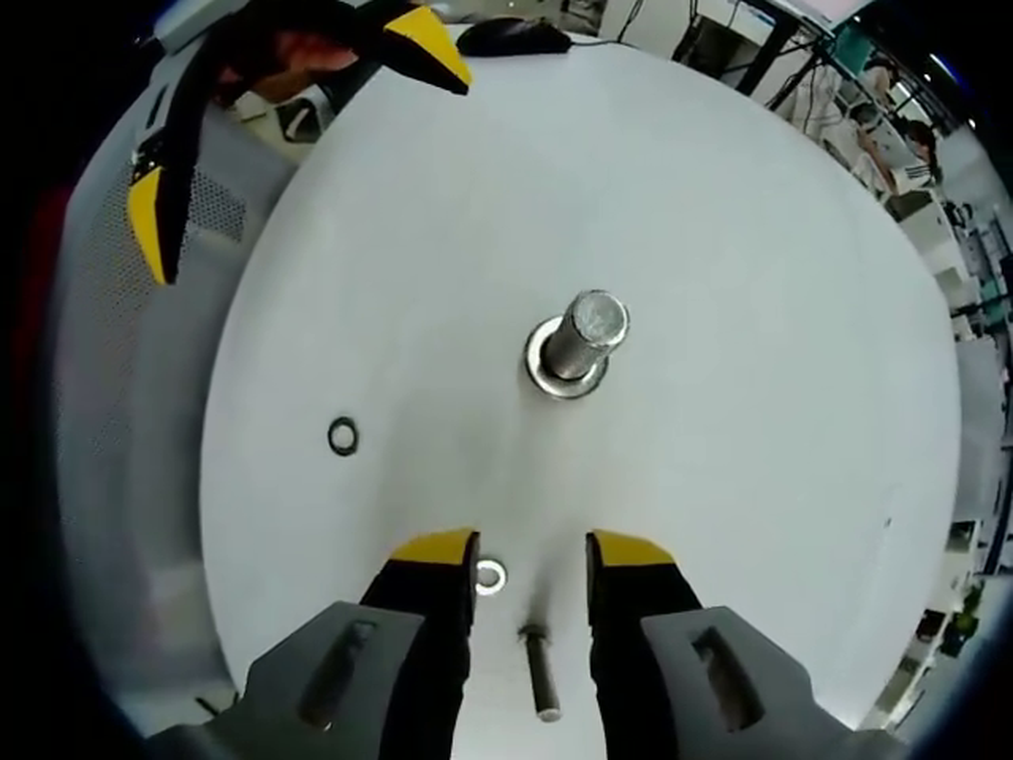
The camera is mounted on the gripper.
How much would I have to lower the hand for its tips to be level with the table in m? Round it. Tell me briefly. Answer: The tool tip's height over the table is 0.02 m.
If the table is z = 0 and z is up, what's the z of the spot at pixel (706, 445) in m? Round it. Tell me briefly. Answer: Relative to the table, the height of the spot at pixel (706, 445) is 0.00 m.
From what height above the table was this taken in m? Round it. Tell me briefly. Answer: The lens's height over the table is 0.15 m.
